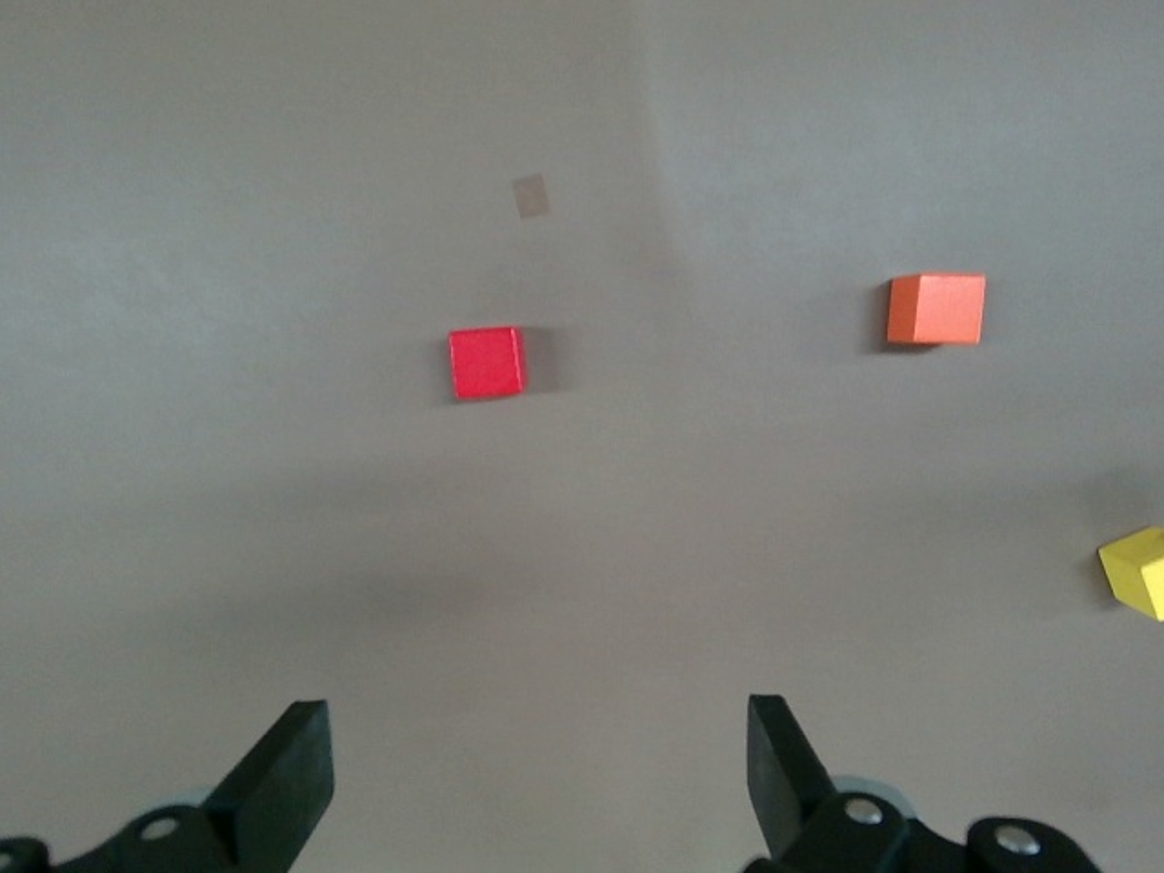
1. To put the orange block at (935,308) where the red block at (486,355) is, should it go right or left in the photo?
Left
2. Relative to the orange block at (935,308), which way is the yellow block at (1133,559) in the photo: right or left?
Right
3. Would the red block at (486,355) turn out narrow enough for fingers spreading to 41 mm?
No
